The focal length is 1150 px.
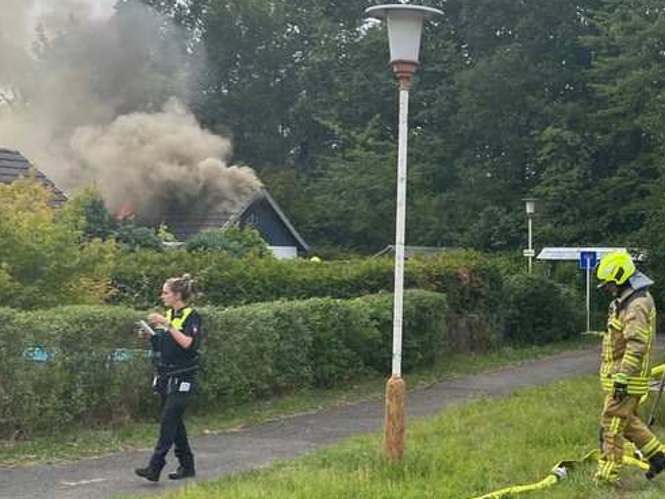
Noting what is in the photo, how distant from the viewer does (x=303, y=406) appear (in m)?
13.9

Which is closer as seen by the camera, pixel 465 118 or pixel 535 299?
pixel 535 299

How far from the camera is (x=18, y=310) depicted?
12.5 metres

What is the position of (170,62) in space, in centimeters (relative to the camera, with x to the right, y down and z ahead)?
(-584, -690, 4435)

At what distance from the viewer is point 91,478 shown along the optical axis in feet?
32.3

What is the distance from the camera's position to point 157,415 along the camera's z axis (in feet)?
40.9

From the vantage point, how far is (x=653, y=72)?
35.2 meters

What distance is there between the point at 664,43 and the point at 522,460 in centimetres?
2900

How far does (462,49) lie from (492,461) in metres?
37.5

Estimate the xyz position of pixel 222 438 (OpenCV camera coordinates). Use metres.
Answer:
(-1.07, 1.89, 11.80)

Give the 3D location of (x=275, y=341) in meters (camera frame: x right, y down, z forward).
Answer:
(-0.65, 1.09, 13.91)

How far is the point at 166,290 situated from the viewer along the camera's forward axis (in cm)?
964

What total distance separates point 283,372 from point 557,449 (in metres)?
5.05

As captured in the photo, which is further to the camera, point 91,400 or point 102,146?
point 102,146

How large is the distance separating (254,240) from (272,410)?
34.1ft

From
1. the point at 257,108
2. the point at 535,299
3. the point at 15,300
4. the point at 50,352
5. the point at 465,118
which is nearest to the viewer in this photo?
the point at 50,352

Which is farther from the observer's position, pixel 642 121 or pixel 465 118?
pixel 465 118

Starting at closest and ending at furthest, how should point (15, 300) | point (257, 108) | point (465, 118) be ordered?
point (15, 300) → point (465, 118) → point (257, 108)

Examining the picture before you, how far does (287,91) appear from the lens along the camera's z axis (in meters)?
53.6

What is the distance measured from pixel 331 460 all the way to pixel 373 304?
6627 millimetres

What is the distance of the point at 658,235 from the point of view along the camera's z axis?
105 ft

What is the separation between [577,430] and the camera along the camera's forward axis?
10975 mm

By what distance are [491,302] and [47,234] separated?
1034cm
